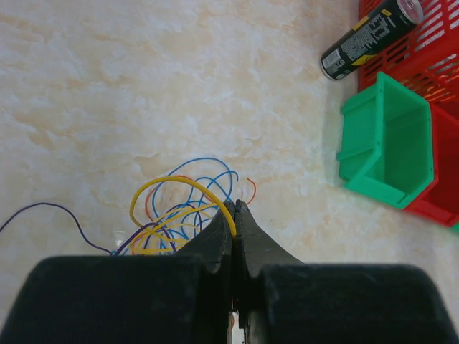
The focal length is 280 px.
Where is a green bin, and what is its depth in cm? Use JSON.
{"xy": [400, 168], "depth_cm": 46.3}
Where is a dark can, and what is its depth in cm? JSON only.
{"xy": [396, 17], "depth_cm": 36.7}
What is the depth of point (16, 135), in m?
0.28
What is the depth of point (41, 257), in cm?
26.3
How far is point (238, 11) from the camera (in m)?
0.44
